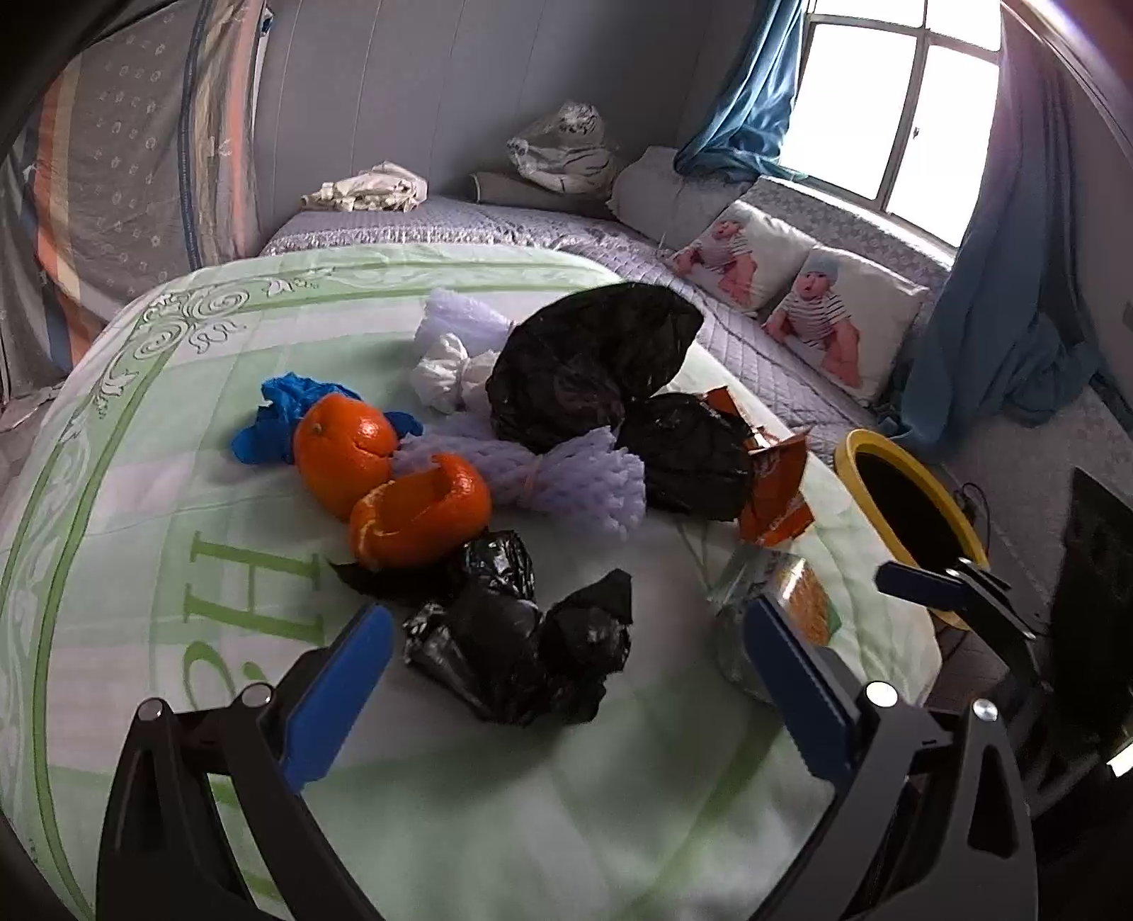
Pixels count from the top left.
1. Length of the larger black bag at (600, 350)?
12 centimeters
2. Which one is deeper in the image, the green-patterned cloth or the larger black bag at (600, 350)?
The larger black bag
